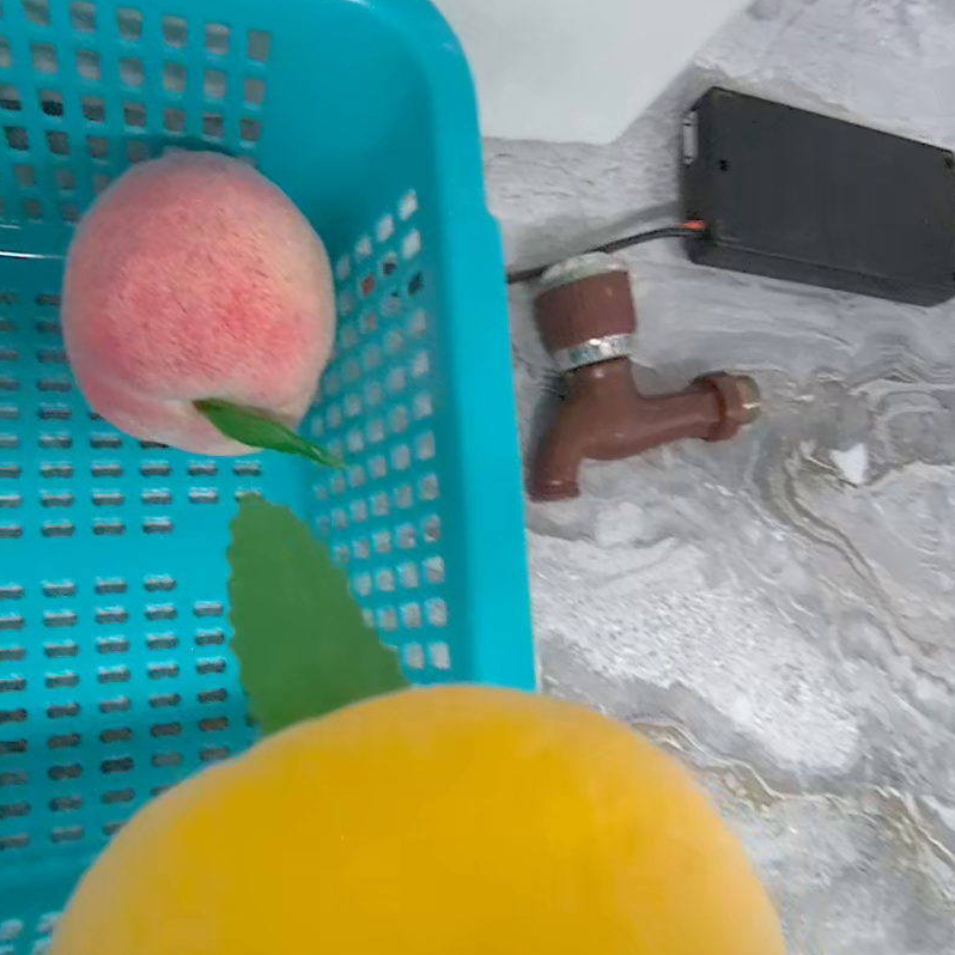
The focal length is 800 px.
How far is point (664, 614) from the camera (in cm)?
33.5
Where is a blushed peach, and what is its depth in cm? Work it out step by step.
Pixel: (195, 302)
Opposite edges: (65, 283), (335, 322)
Span in pixels = √((335 - 65)² + (322 - 283)²) = 273 px
Physical span ≈ 6.9 cm
Distance from the camera = focal length · physical span / span in pixels = 800 · 6.9 / 273 = 20.2 cm
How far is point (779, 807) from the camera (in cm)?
34.6
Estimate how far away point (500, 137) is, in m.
0.320
